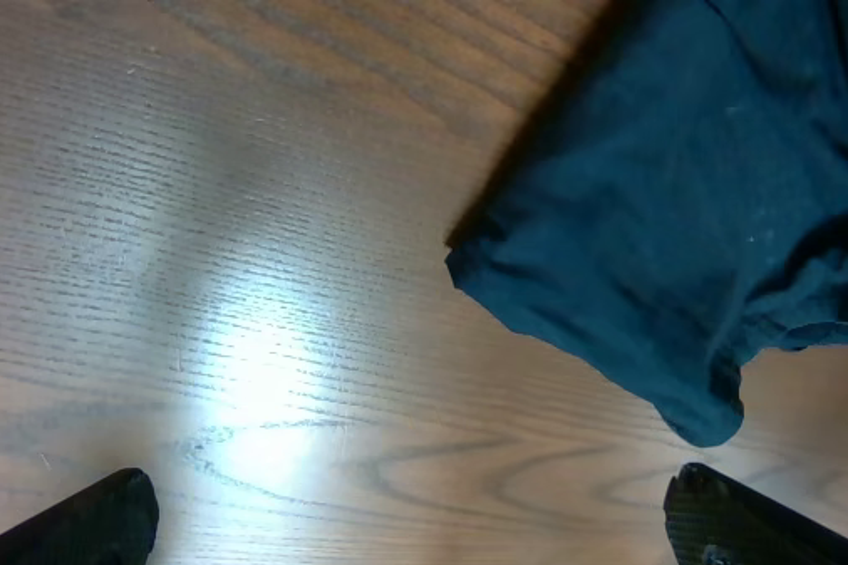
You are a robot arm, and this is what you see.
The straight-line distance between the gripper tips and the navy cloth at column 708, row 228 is 28.0 centimetres.
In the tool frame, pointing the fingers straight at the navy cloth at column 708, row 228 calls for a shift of 16.7 centimetres to the right and 2.5 centimetres down.
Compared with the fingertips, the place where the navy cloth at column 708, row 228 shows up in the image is higher.
